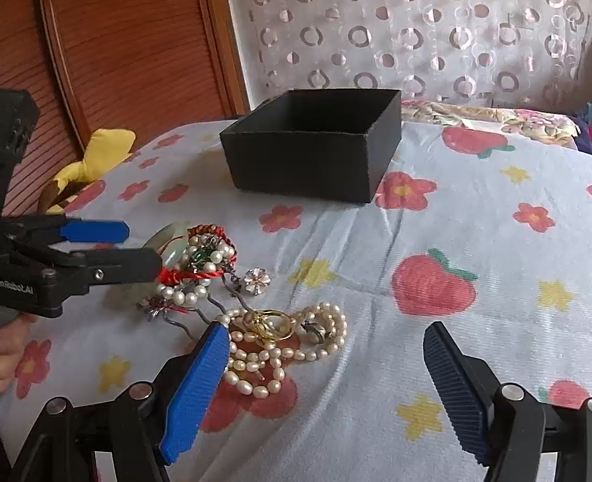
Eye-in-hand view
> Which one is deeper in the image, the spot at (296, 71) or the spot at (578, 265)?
The spot at (296, 71).
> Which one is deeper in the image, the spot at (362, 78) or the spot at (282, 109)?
The spot at (362, 78).
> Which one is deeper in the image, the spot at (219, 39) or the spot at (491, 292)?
The spot at (219, 39).
